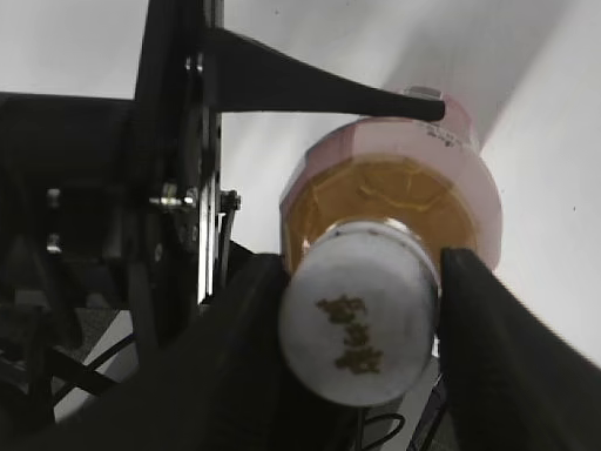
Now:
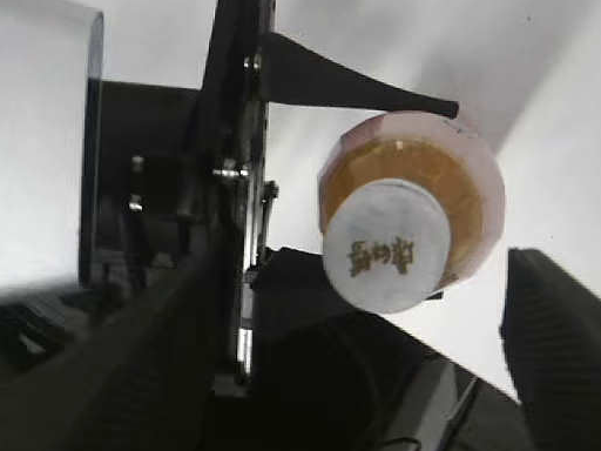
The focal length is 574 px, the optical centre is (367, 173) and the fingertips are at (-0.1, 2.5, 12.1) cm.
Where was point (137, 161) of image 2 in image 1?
[54, 195]
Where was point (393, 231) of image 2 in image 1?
[362, 316]
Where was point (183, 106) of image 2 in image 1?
[112, 121]
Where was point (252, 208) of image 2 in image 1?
[206, 229]
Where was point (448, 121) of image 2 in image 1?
[435, 130]
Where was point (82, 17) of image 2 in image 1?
out of view
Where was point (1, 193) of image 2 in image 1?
out of view
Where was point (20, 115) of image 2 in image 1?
out of view
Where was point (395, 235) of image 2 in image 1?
[364, 322]
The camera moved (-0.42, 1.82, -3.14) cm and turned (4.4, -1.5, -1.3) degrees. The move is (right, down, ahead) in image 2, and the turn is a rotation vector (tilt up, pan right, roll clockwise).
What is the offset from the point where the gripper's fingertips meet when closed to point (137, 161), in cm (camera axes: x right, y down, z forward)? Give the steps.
Match in image 1: (54, 195)
Lens distortion: small
With the camera's turn undone = (54, 195) rotated by (-4.4, 1.5, 1.3) degrees = (71, 232)
Parallax in y = 232 - 161 = 71 px
Pixels from centre = 232 - 173 = 59 px
Depth = (focal length * move down - pixels from centre * move ahead) / parallax = (574 * 1.82 - 59 * (-3.14)) / 71 = (1044.68 - (-185.26)) / 71 = 1229.94 / 71 = 17.3 cm
Right of the camera = (x - centre x) * depth / focal length = (137 - 367) * 17.3 / 574 = -6.9 cm
Down from the camera = (y - centre y) * depth / focal length = (161 - 173) * 17.3 / 574 = -0.4 cm
From the fingertips = (right, down, depth) - fingertips = (-6.9, -0.4, 17.3) - (-0.1, 2.5, 12.1) = (-6.8, -2.9, 5.2) cm
Between the fingers? no
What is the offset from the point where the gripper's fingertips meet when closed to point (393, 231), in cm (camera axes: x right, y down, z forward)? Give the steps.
Match in image 1: (362, 316)
Lens distortion: small
With the camera's turn undone = (362, 316) rotated by (-4.4, 1.5, 1.3) degrees = (373, 364)
Parallax in y = 364 - 231 = 133 px
Pixels from centre = 364 - 173 = 191 px
Depth = (focal length * move down - pixels from centre * move ahead) / parallax = (574 * 1.82 - 191 * (-3.14)) / 133 = (1044.68 - (-599.74)) / 133 = 1644.42 / 133 = 12.4 cm
Right of the camera = (x - centre x) * depth / focal length = (393 - 367) * 12.4 / 574 = 0.6 cm
Down from the camera = (y - centre y) * depth / focal length = (231 - 173) * 12.4 / 574 = 1.3 cm
From the fingertips = (right, down, depth) - fingertips = (0.6, 1.3, 12.4) - (-0.1, 2.5, 12.1) = (0.7, -1.2, 0.3) cm
Between the fingers? maybe
